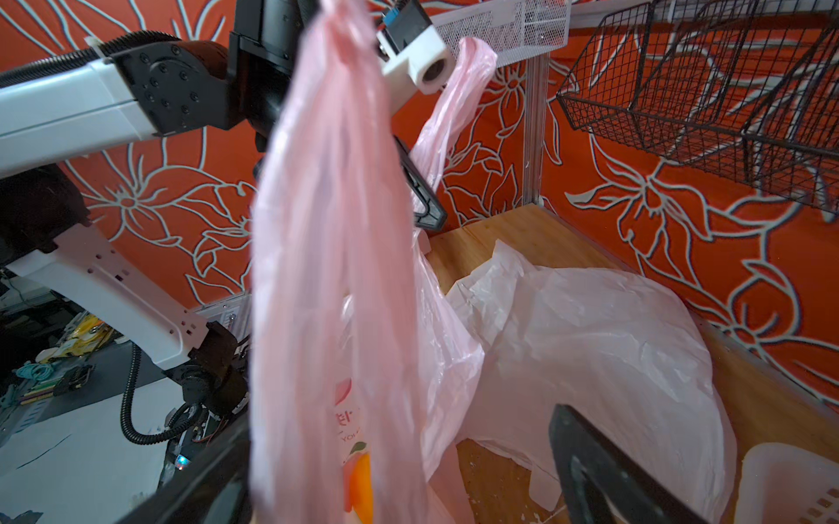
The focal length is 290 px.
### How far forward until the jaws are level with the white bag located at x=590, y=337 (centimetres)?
Approx. 28.2 cm.

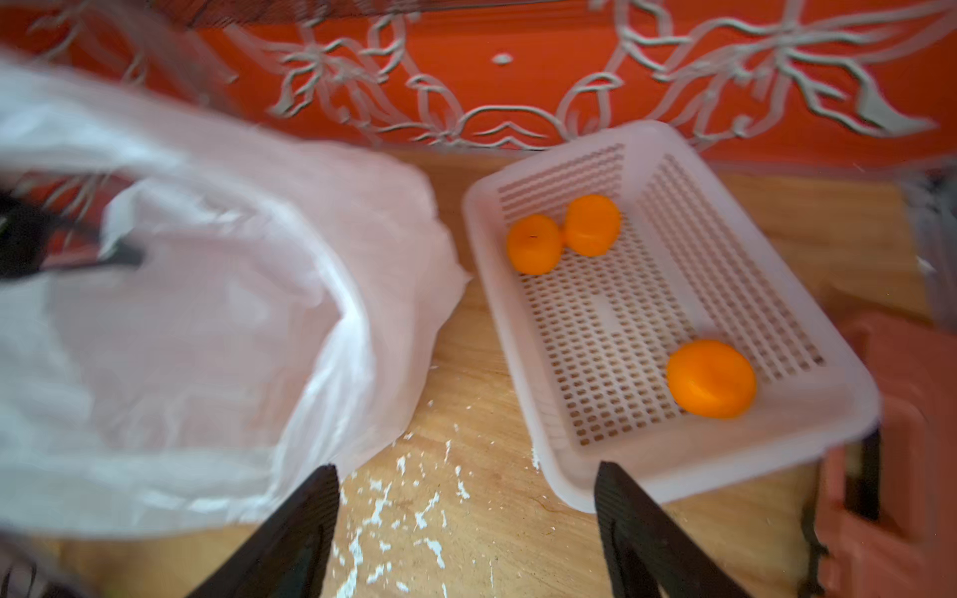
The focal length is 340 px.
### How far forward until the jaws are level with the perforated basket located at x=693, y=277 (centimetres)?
Approx. 30.4 cm.

